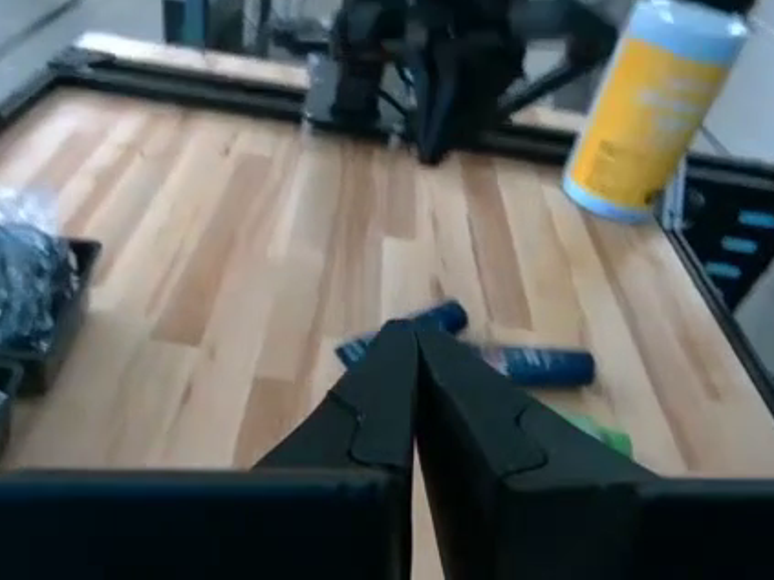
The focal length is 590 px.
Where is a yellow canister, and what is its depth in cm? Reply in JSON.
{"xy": [683, 41], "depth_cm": 56.0}
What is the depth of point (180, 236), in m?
0.54
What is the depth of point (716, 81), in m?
0.58
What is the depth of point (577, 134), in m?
0.81
